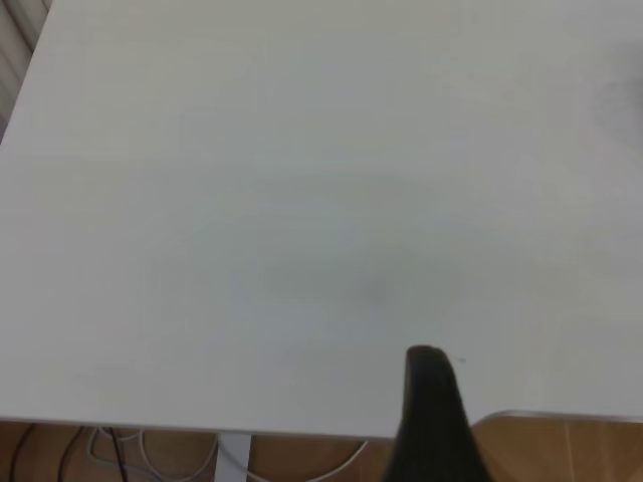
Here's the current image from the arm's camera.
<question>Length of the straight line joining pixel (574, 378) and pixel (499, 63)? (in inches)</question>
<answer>roughly 12.1 in</answer>
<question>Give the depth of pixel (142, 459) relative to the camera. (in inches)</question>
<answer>roughly 48.9 in</answer>
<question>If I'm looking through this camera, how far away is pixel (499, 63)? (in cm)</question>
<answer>roughly 60.0 cm</answer>
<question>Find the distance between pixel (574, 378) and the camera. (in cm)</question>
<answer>roughly 46.9 cm</answer>
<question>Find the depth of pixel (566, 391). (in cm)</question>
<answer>roughly 46.5 cm</answer>
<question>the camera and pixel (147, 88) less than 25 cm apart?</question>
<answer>no</answer>
